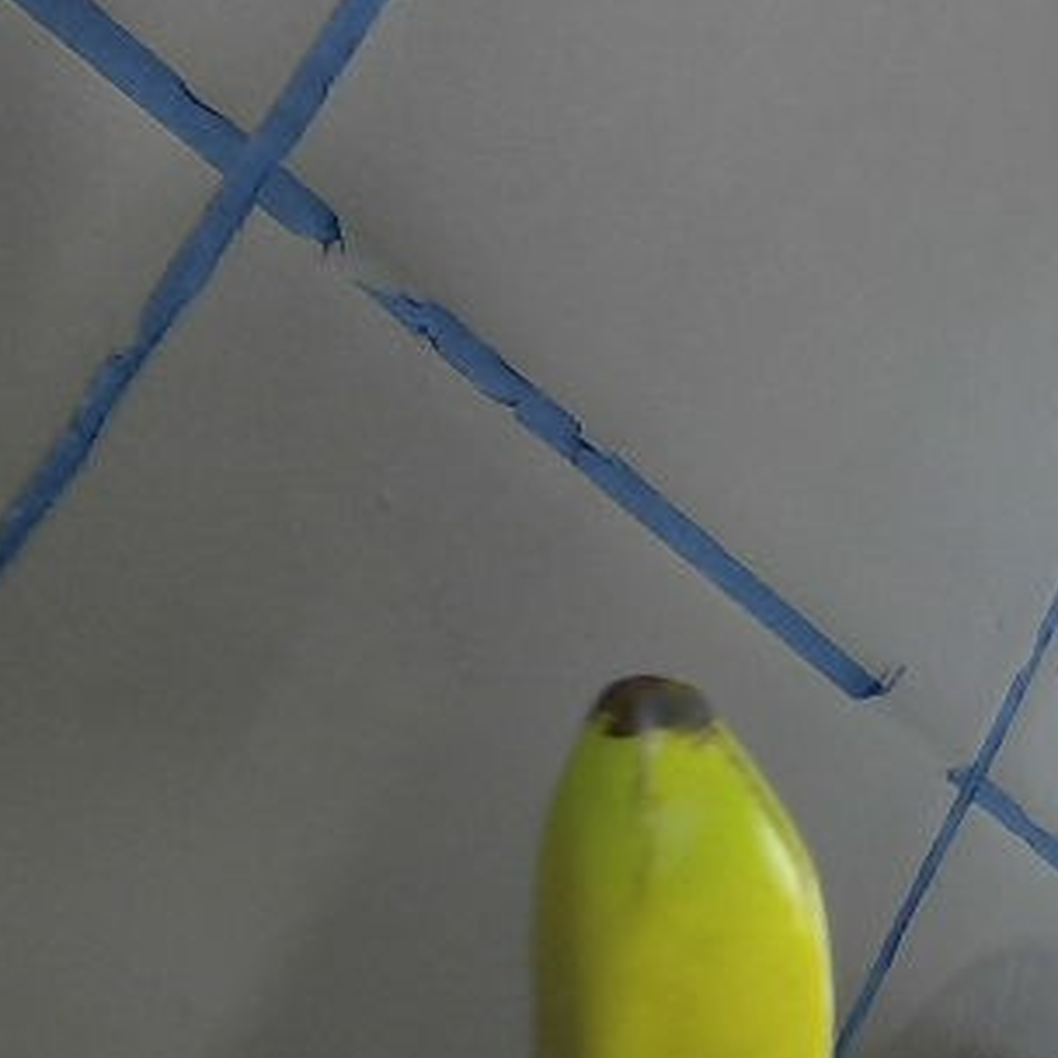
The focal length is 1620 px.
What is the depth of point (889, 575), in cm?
53.5
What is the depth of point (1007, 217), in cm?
53.9
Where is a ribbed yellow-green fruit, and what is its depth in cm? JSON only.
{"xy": [683, 913], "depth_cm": 15.2}
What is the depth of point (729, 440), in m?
0.467
